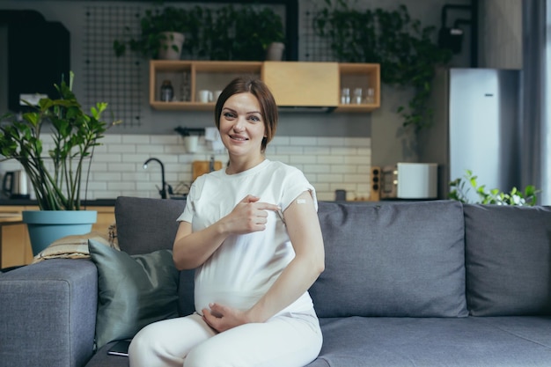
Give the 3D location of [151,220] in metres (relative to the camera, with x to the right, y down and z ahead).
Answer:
(-0.46, 0.14, 2.25)

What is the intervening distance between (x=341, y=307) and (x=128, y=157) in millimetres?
3623

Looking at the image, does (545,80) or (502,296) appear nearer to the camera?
(502,296)

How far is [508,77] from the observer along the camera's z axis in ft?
15.4

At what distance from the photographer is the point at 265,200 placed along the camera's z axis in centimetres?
178

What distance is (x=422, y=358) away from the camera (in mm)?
1694

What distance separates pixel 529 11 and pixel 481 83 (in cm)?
62

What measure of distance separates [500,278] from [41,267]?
1.58 metres

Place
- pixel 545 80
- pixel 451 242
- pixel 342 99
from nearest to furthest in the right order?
pixel 451 242 → pixel 545 80 → pixel 342 99

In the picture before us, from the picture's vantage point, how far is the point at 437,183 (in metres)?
4.89

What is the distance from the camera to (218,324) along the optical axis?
166 centimetres

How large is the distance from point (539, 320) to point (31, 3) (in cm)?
490

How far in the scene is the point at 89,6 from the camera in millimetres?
5379

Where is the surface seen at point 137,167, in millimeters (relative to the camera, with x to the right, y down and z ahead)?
(-1219, -140, 5375)

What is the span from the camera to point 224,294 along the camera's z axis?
1730mm

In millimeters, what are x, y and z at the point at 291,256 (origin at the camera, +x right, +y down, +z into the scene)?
(48, 214, 1783)

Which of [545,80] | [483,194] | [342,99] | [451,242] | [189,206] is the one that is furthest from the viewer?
[342,99]

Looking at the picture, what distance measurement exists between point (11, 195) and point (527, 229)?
164 inches

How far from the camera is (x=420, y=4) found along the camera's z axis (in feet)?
18.2

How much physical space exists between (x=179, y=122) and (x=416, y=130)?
2.14 m

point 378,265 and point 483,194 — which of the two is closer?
point 378,265

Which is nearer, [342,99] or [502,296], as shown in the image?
[502,296]

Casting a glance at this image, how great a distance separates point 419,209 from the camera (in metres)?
2.30
